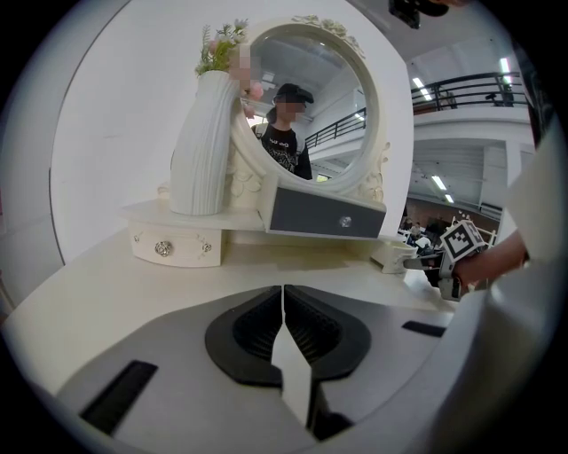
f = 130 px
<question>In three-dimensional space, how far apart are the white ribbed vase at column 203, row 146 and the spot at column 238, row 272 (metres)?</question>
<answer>0.209m</answer>
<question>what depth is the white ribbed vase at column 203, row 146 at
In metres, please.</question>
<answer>0.161m</answer>
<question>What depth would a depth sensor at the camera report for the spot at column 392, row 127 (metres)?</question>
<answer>0.370m</answer>
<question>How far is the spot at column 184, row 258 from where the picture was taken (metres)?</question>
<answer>0.186m</answer>
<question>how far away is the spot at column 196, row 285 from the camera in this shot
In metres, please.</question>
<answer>0.165m</answer>
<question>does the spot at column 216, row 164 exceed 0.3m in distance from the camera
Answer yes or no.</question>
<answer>No</answer>
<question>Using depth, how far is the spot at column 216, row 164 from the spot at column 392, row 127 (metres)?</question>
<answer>0.640m</answer>
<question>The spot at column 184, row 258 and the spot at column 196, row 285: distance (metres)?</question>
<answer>0.054m</answer>
